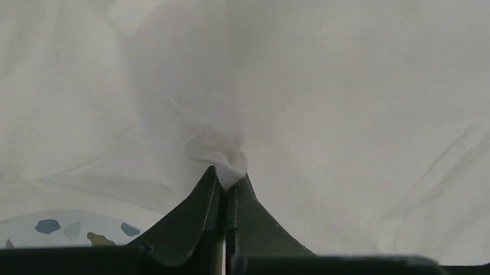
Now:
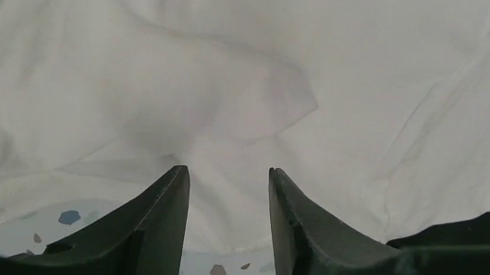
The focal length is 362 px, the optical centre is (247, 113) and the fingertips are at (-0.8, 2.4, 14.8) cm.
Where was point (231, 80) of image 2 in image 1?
[243, 101]
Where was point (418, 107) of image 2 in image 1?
[450, 147]
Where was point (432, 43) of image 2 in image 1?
[480, 81]
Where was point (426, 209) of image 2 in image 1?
[435, 250]
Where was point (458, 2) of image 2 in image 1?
out of view
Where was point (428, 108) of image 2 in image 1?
[461, 149]
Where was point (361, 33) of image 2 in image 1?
[404, 62]
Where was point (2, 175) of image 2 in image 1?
out of view
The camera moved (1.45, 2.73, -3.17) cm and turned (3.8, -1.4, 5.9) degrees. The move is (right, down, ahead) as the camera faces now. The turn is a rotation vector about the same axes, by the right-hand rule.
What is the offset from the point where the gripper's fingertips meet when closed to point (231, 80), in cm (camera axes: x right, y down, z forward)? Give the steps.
Match in image 1: (243, 101)
Lens distortion: small
Corrected for the turn = (243, 101) rotated by (-3.8, 1.4, -5.9) degrees = (252, 125)
Shift in y = 125 - 80 = 45 px
Pixels from centre = 125 - 113 = 12 px
Depth = (focal length * move down - pixels from centre * move ahead) / shift = (362 * 2.73 - 12 * (-3.17)) / 45 = (988.26 - (-38.04)) / 45 = 1026.3 / 45 = 22.8 cm
Right of the camera = (x - centre x) * depth / focal length = (231 - 247) * 22.8 / 362 = -1.0 cm
Down from the camera = (y - centre y) * depth / focal length = (80 - 113) * 22.8 / 362 = -2.1 cm
Offset = (right, down, depth) - fingertips = (-1.0, -2.1, 22.8) - (-0.8, 2.4, 14.8) = (-0.2, -4.5, 8.0) cm
Would closing now pinch that exact spot? no
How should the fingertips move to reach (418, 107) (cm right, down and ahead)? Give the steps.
Match in image 1: (450, 147)
Lens distortion: small
Corrected for the turn = (450, 147) rotated by (-3.8, 1.4, -5.9) degrees = (467, 150)
Shift in x = 467 - 418 = 49 px
Pixels from centre = 467 - 247 = 220 px
Depth = (focal length * move right - pixels from centre * move ahead) / shift = (362 * 1.45 - 220 * (-3.17)) / 49 = (524.9 - (-697.4)) / 49 = 1222.3 / 49 = 24.9 cm
Right of the camera = (x - centre x) * depth / focal length = (418 - 247) * 24.9 / 362 = 11.8 cm
Down from the camera = (y - centre y) * depth / focal length = (107 - 113) * 24.9 / 362 = -0.4 cm
Offset = (right, down, depth) - fingertips = (11.8, -0.4, 24.9) - (-0.8, 2.4, 14.8) = (12.6, -2.8, 10.1) cm
Would closing now pinch that exact spot? no
